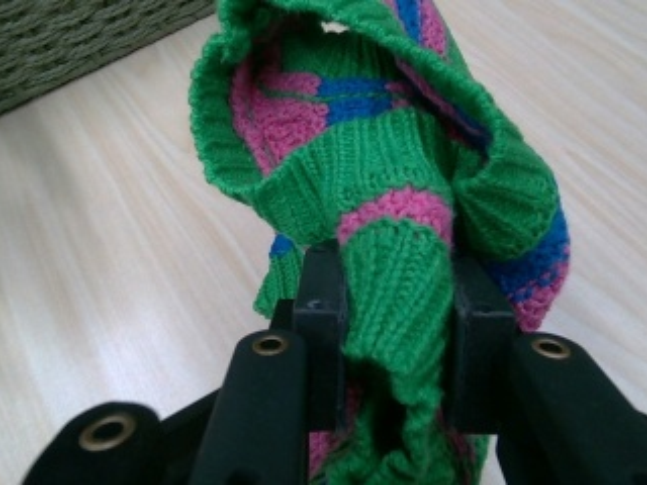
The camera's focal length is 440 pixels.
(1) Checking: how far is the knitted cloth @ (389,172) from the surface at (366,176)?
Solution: Around 0.2 inches
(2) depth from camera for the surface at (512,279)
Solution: Around 3.7 inches
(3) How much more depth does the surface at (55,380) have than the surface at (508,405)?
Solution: Around 6.4 inches
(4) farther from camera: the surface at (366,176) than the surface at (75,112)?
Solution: No
